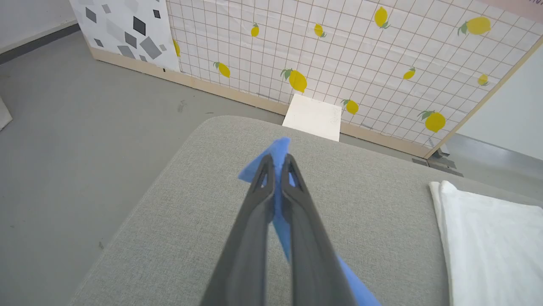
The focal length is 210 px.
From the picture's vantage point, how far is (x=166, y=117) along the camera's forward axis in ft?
3.12

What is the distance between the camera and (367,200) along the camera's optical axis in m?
0.35

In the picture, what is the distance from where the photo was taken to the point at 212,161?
37.9 centimetres

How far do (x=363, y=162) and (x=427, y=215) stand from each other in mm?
138

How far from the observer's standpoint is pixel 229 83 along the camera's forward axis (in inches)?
39.43

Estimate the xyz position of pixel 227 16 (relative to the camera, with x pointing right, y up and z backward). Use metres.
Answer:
(-0.166, 0.491, -0.784)

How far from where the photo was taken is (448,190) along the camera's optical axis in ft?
1.20

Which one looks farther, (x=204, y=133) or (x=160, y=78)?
(x=160, y=78)

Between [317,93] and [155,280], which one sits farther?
[317,93]

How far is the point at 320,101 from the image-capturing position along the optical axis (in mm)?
927

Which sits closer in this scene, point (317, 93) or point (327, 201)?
point (327, 201)

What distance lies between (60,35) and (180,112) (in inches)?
44.61

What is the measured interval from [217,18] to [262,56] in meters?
0.22

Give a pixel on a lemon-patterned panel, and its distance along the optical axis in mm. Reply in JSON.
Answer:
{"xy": [339, 50], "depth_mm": 759}

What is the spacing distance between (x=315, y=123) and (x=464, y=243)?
57.9cm

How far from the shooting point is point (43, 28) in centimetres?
116.2

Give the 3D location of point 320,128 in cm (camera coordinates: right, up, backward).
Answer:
(19.3, 6.8, -80.9)

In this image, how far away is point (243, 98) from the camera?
1042 mm
